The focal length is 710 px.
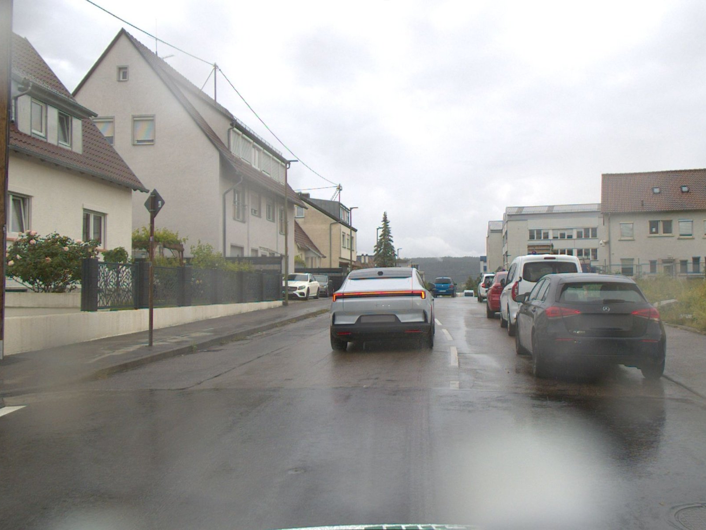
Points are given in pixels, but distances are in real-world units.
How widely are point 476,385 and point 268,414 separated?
9.72 feet

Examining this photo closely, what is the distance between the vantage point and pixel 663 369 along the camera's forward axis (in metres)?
9.57

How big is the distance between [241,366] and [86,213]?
1356 centimetres

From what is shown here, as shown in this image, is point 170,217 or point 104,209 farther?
point 170,217

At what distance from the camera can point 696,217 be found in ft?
199

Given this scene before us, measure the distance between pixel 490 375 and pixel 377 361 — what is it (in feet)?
8.56

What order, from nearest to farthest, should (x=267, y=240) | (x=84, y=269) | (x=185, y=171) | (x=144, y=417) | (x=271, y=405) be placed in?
(x=144, y=417) < (x=271, y=405) < (x=84, y=269) < (x=185, y=171) < (x=267, y=240)

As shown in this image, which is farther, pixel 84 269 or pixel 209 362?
pixel 84 269

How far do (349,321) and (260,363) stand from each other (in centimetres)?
170

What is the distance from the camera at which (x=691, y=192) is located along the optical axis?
62905mm

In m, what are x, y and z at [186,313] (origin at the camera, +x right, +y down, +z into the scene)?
(-4.73, 1.32, 20.49)

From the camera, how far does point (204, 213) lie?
34.6 metres

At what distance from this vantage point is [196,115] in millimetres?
35503

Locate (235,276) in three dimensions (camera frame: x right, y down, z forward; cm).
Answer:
(-456, 42, 2794)

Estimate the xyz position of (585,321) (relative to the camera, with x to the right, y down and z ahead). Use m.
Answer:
(3.13, 0.73, 9.46)

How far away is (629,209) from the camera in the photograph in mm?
62277

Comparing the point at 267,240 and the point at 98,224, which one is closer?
the point at 98,224

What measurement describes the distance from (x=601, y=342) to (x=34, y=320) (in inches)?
393

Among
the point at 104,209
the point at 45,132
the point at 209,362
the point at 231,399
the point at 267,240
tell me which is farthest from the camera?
the point at 267,240

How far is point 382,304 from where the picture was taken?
12.6m

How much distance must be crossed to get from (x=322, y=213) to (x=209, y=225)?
34972 millimetres

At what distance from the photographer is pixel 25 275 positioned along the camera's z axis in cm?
1612

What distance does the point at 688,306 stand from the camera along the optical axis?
19338 mm
